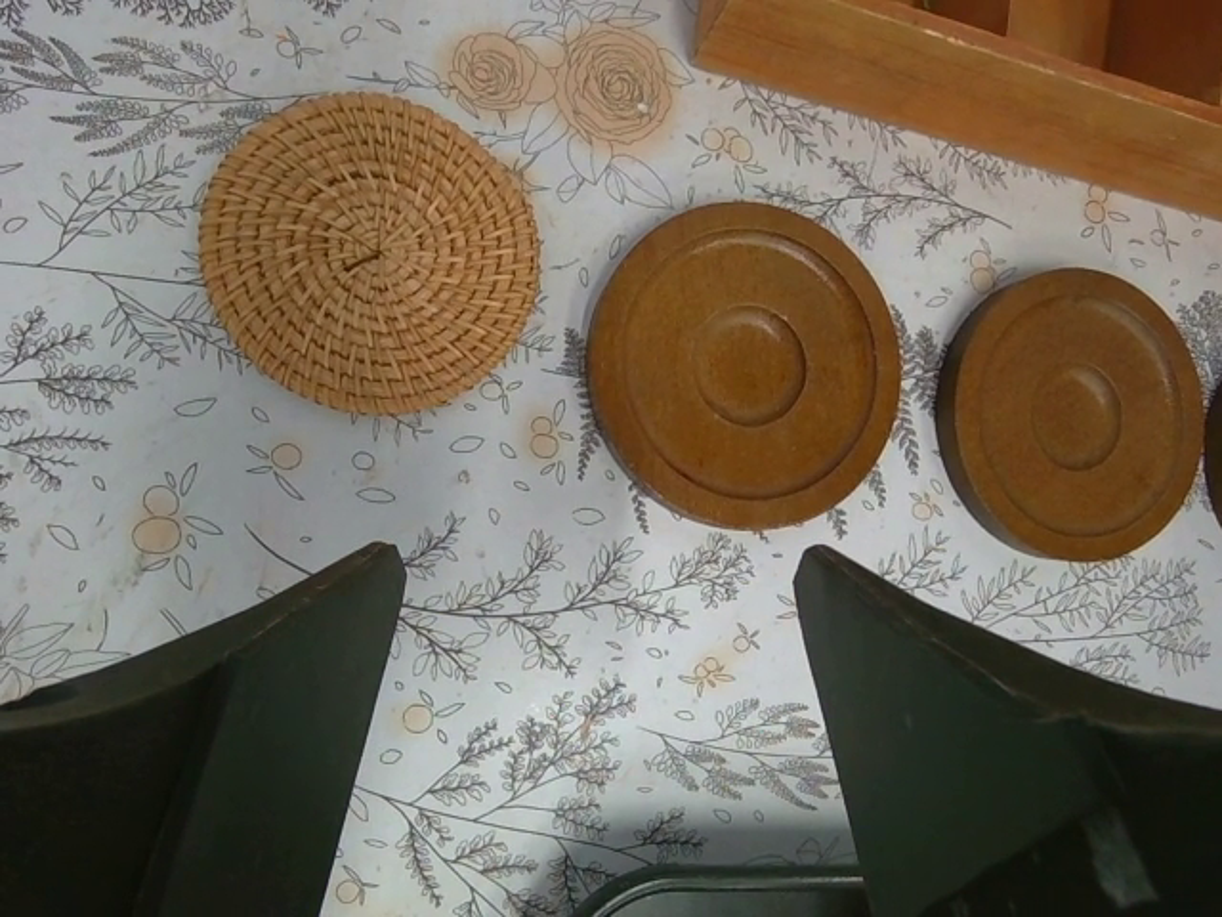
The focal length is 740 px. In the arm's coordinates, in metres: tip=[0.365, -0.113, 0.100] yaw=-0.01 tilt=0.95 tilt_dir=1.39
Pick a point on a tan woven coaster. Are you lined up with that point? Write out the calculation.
Tan woven coaster: pixel (371, 243)
Where the gripper would land if it went straight down: (536, 541)
Gap right in the picture ≈ -0.052 m
Gap up in the picture ≈ 0.090 m
Picture right, in the arm's axes = (cos(yaw), sin(yaw)) = (cos(-0.01), sin(-0.01)) = (1.000, -0.010)
Picture up, in the arm's axes = (-sin(yaw), cos(yaw)) = (0.010, 1.000)
Move = gap right × picture right + gap up × picture up = -0.052 × (1.000, -0.010) + 0.090 × (0.010, 1.000) = (-0.051, 0.091) m
Target = tip + move = (0.365, -0.113) + (-0.051, 0.091) = (0.314, -0.022) m
Length of the move = √((-0.051)² + 0.091²) = 0.104 m
Lined up (within 0.02 m)? 0.104 ≥ 0.02, so no
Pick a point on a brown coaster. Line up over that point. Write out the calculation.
Brown coaster: pixel (745, 354)
Where the gripper would land if it went straight down: (536, 541)
Gap right in the picture ≈ 0.069 m
Gap up in the picture ≈ 0.063 m
Picture right, in the arm's axes = (cos(yaw), sin(yaw)) = (cos(-0.01), sin(-0.01)) = (1.000, -0.010)
Picture up, in the arm's axes = (-sin(yaw), cos(yaw)) = (0.010, 1.000)
Move = gap right × picture right + gap up × picture up = 0.069 × (1.000, -0.010) + 0.063 × (0.010, 1.000) = (0.070, 0.062) m
Target = tip + move = (0.365, -0.113) + (0.070, 0.062) = (0.435, -0.051) m
Length of the move = √(0.070² + 0.062²) = 0.094 m
Lined up to begin with (within 0.02 m)? 0.094 ≥ 0.02, so no
